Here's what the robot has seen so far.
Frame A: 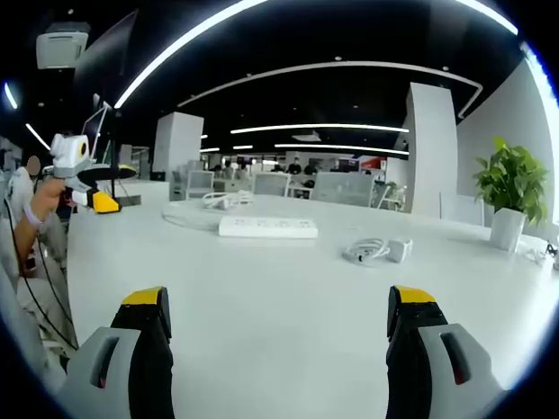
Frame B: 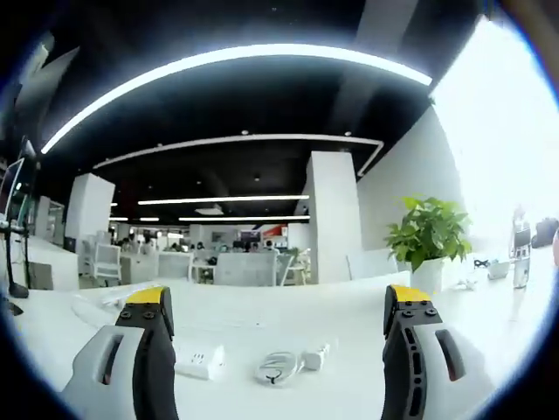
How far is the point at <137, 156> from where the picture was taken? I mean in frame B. Roughly 2.59 metres
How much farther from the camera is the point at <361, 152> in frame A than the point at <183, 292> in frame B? 3.39 metres
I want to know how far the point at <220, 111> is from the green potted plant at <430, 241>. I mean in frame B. Roughly 2.39 metres
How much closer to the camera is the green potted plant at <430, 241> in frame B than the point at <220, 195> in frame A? 0.26 metres
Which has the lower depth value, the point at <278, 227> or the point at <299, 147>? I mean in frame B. The point at <299, 147>
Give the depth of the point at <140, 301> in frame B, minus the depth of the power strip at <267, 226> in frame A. -0.31 metres
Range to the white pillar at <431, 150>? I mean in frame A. Roughly 1.81 metres
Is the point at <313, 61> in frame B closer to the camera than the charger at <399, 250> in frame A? No
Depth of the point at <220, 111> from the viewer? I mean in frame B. Roughly 2.00 metres
